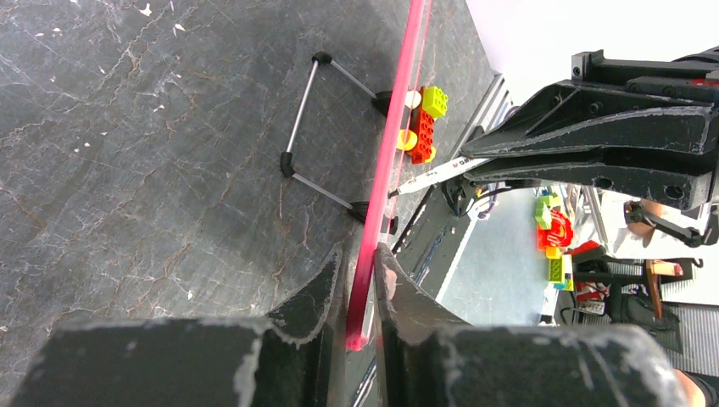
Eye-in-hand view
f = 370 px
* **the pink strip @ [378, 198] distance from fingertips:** 2 cm.
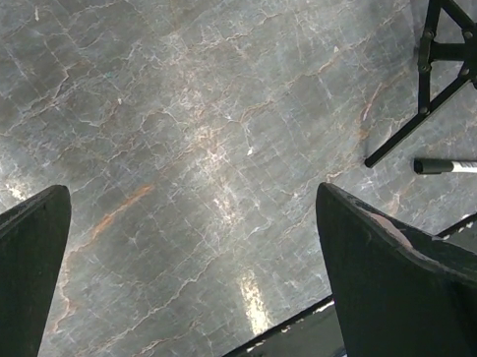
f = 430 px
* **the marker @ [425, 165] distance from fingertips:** 31 cm.
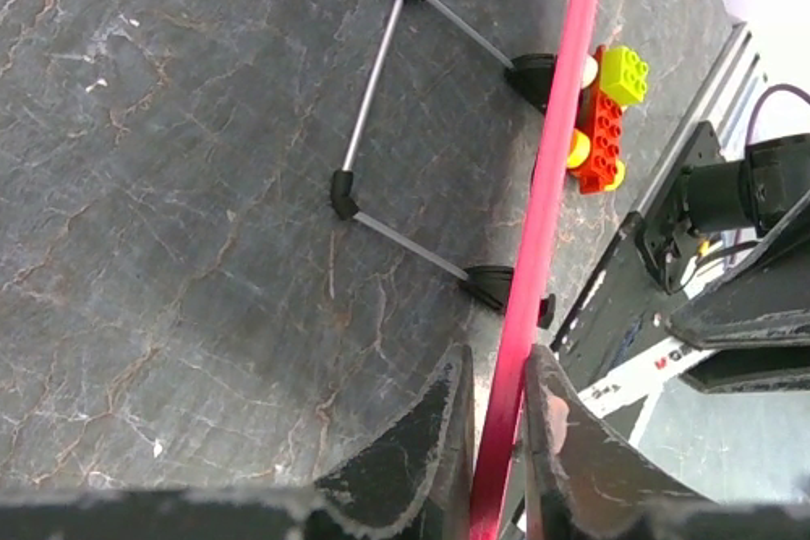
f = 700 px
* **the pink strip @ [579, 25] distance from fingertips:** 8 cm.
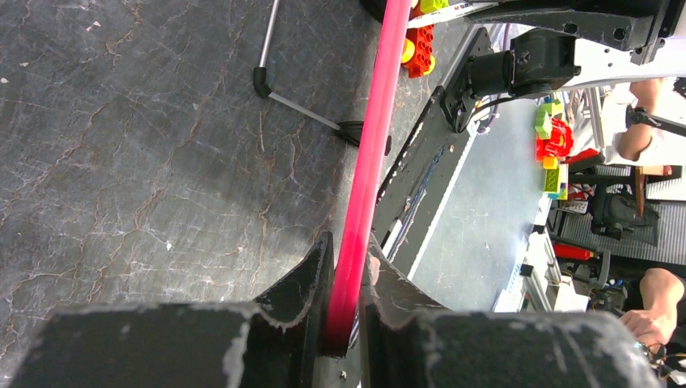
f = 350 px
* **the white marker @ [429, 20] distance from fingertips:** 23 cm.
